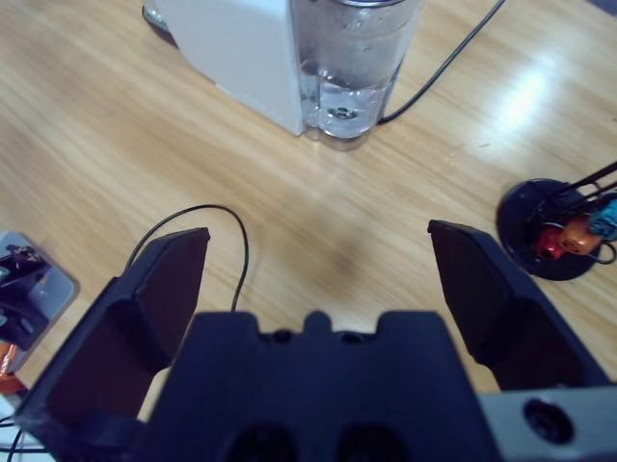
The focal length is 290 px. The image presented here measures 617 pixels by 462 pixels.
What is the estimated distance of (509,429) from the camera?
4.4 cm

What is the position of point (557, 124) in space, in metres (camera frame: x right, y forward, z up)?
(0.286, 0.333, 0.143)

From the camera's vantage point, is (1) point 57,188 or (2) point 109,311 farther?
(1) point 57,188

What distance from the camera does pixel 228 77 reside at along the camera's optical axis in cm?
31.1

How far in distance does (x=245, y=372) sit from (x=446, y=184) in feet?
1.06

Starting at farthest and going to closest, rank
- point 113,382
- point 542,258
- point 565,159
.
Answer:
1. point 565,159
2. point 542,258
3. point 113,382

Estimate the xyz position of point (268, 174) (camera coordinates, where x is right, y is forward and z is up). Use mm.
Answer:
(-54, 322, 79)

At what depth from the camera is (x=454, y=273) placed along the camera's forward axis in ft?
0.34

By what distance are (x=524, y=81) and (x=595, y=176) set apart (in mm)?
178

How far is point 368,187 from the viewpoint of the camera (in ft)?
1.04

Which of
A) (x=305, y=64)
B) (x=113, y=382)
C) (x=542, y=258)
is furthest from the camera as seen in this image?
(x=542, y=258)

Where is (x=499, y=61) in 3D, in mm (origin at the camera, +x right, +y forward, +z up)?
(230, 355, 231)

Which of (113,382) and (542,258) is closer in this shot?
(113,382)

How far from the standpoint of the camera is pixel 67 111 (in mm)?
343

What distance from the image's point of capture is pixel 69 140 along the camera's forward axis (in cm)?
33.4

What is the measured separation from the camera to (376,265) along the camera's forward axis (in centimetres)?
29.7

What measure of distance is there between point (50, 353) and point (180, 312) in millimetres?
297

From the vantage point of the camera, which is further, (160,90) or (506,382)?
(160,90)

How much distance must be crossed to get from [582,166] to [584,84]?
0.394ft

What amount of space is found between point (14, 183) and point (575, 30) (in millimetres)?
737

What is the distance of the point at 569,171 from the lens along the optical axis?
31.9cm

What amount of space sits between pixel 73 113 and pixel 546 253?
54.7 cm

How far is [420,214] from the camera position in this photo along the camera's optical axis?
309 millimetres
